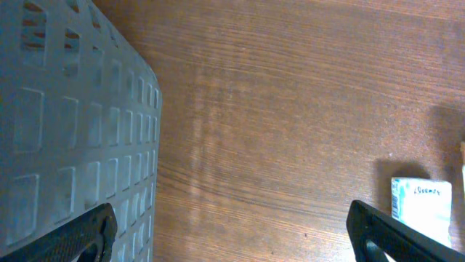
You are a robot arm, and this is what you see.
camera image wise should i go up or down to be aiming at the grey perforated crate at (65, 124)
Up
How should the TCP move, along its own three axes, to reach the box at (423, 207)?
20.7 cm to the right, 11.4 cm down and 12.1 cm forward
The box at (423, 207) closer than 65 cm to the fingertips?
Yes
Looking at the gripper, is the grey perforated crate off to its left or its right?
Left
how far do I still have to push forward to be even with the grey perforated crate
Approx. 3.5 cm
